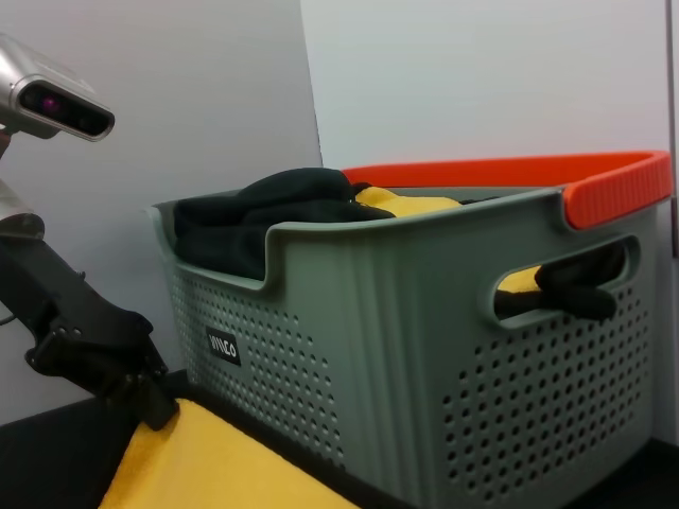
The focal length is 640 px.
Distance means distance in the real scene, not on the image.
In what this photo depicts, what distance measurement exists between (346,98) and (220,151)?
6.91 inches

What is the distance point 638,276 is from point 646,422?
0.369 feet

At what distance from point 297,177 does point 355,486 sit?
0.817ft

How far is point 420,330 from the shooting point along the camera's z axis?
12.60 inches

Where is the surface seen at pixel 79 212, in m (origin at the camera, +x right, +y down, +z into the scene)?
(-0.244, -0.040, 0.591)

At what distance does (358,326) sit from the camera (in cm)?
33.4

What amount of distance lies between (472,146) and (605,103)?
0.496 feet

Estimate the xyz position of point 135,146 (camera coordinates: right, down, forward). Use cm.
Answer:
(-20.1, -10.4, 61.4)

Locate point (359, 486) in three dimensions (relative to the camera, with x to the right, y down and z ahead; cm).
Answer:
(0.7, 13.1, 36.8)

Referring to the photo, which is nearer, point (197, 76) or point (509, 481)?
point (509, 481)

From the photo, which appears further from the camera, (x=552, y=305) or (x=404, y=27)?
(x=404, y=27)

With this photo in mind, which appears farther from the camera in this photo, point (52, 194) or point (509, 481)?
point (52, 194)

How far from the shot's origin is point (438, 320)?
0.322m

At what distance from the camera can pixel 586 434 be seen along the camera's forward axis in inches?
15.80

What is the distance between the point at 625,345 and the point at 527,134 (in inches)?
8.66

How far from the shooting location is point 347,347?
34.5cm

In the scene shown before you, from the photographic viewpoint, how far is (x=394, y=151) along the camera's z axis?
2.412 feet

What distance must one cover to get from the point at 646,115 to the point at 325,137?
0.413 metres

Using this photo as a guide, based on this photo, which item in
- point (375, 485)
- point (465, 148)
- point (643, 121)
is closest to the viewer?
point (375, 485)

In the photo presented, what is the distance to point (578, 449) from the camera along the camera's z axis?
40.0 cm

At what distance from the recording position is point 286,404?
0.417 metres

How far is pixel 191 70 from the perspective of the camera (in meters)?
0.646

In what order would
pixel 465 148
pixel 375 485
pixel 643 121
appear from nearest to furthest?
1. pixel 375 485
2. pixel 643 121
3. pixel 465 148
